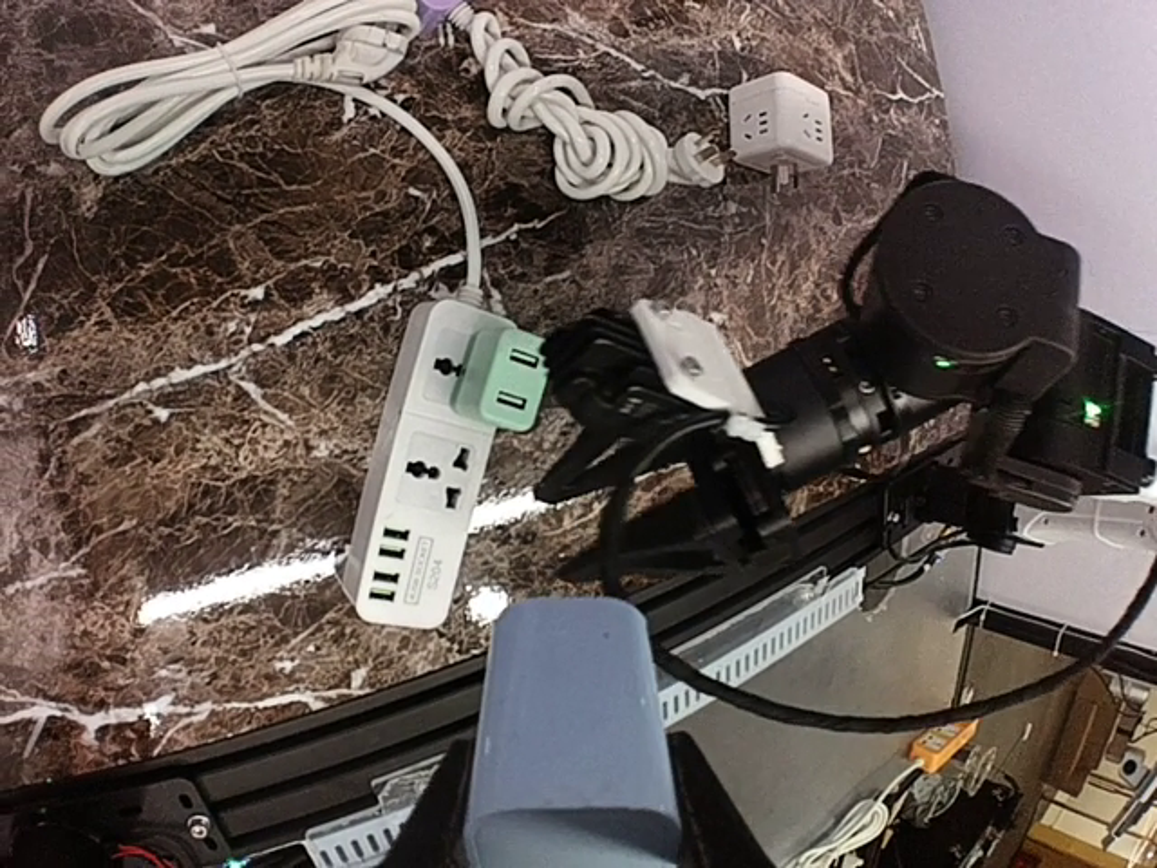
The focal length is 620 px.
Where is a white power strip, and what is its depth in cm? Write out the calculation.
Position in the image: (427, 462)
Endpoints: (387, 622), (468, 305)
Span in pixels = sqrt((468 - 387)^2 + (622 - 305)^2) = 327 px
Real span ≈ 15.7 cm
Distance = focal length * real span / span in pixels = 620 * 15.7 / 327 = 29.8 cm
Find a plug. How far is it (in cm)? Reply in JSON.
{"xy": [778, 113], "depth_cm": 35.1}
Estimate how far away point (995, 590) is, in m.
0.723
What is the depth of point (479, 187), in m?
0.310
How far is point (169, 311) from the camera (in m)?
0.240
